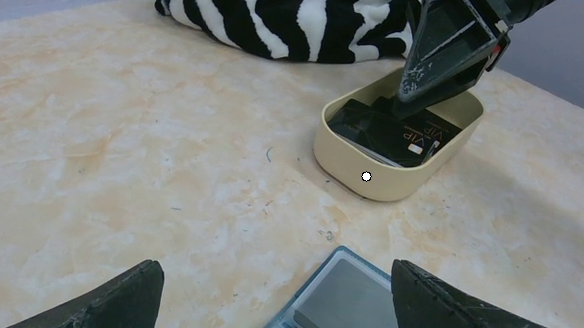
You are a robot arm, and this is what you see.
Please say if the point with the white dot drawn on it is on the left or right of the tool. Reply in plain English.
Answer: right
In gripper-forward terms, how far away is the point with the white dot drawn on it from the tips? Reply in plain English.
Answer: Still 15.1 centimetres.
